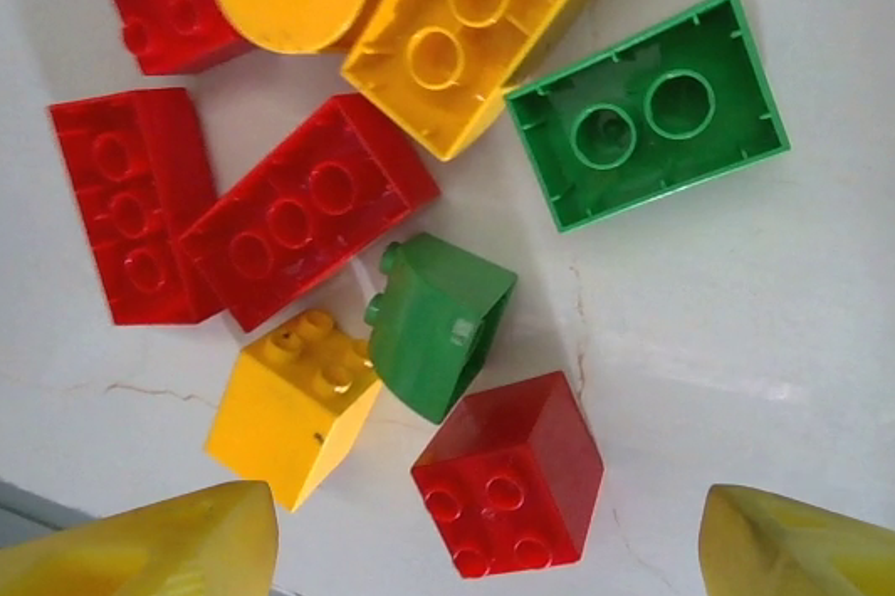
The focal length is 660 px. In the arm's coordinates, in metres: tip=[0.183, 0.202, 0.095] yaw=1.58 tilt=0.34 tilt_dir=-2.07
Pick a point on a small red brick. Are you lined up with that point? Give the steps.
Small red brick: pixel (509, 474)
Going straight down, the gripper lands at: (585, 317)
Error right in the picture ≈ -0.009 m
Error up in the picture ≈ -0.023 m
Picture right, in the arm's axes = (cos(yaw), sin(yaw)) = (cos(1.58), sin(1.58)) = (-0.009, 1.000)
Picture up, in the arm's axes = (-sin(yaw), cos(yaw)) = (-1.000, -0.009)
Move = error right · picture right + error up · picture up = -0.009 · (-0.009, 1.000) + (-0.023) · (-1.000, -0.009) = (0.023, -0.009) m
Goal = tip + move = (0.183, 0.202) + (0.023, -0.009) = (0.206, 0.193) m
Distance to move = √(0.023² + (-0.009)²) = 0.025 m
Lined up (within 0.02 m)? 0.025 ≥ 0.02, so no
